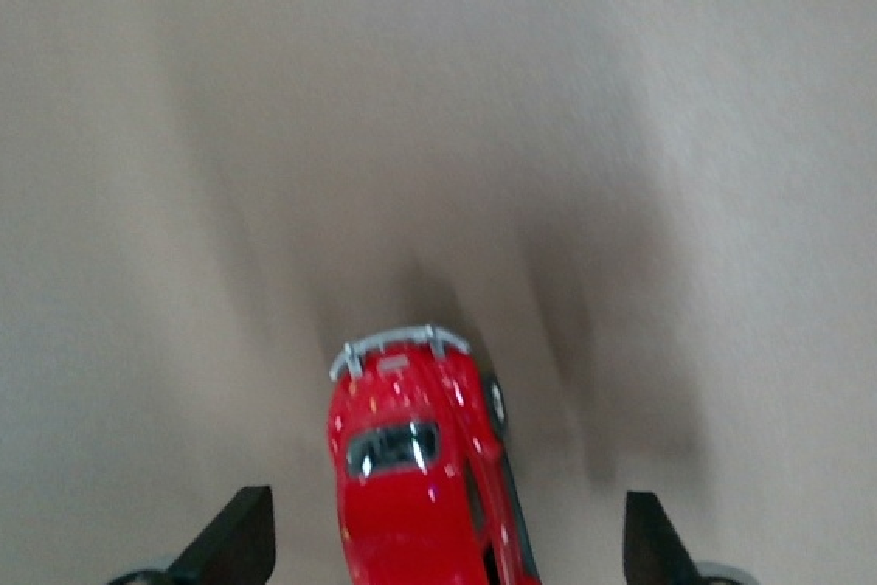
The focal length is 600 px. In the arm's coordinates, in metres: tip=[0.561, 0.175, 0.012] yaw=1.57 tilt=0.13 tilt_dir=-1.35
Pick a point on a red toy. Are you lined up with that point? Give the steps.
Red toy: at (436, 548)
Where the gripper would land: (454, 506)
Offset right in the image ~ 0.000 m
Offset up in the image ~ 0.002 m
Image right, in the arm's axes = (cos(yaw), sin(yaw)) = (cos(1.57), sin(1.57)) = (0.001, 1.000)
Image up, in the arm's axes = (-sin(yaw), cos(yaw)) = (-1.000, 0.001)
Move = offset right * image right + offset up * image up = 0.000 * (0.001, 1.000) + 0.002 * (-1.000, 0.001) = (-0.002, 0.000) m
Goal = tip + move = (0.561, 0.175) + (-0.002, 0.000) = (0.559, 0.175) m
Length of the move = sqrt((-0.002)**2 + 0.000**2) = 0.002 m
Lined up (within 0.02 m)? 0.002 < 0.02, so yes
